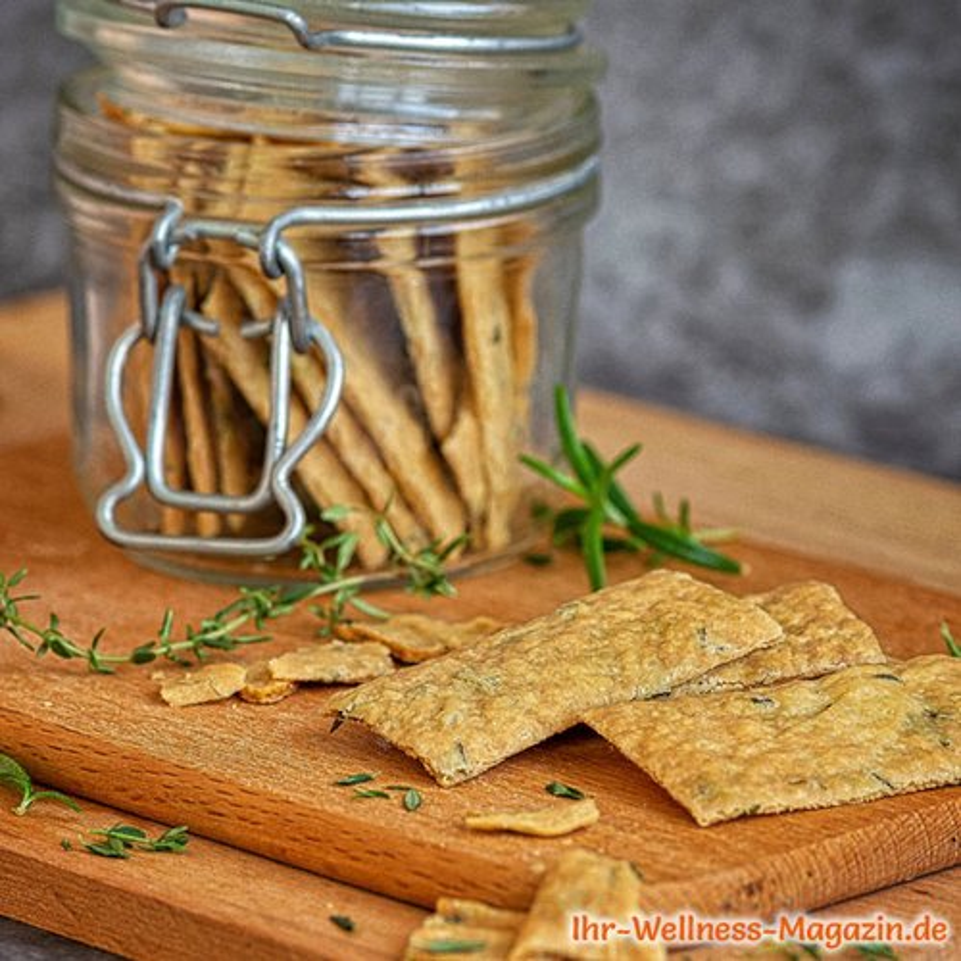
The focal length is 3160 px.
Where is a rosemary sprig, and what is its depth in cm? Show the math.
Pixel: (616, 508)
Edge pixels: (525, 454), (735, 573)
Size in pixels = sqrt((735 - 525)^2 + (573 - 454)^2) = 241 px
Actual size ≈ 4.7 cm
Depth = focal length * actual size / size in pixels = 3160 * 4.7 / 241 = 61.6 cm
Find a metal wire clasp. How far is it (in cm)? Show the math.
Pixel: (162, 383)
Edge pixels: (208, 552), (220, 221)
Size in pixels = sqrt((220 - 208)^2 + (552 - 221)^2) = 331 px
Actual size ≈ 6.2 cm
Depth = focal length * actual size / size in pixels = 3160 * 6.2 / 331 = 59.2 cm
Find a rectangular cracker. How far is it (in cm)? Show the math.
Pixel: (556, 671)
Edge pixels: (344, 717), (756, 606)
Size in pixels = sqrt((756 - 344)^2 + (717 - 606)^2) = 427 px
Actual size ≈ 7.2 cm
Depth = focal length * actual size / size in pixels = 3160 * 7.2 / 427 = 53.3 cm
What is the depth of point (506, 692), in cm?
52.8
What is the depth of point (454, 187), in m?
0.596
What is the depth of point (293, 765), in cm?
53.0
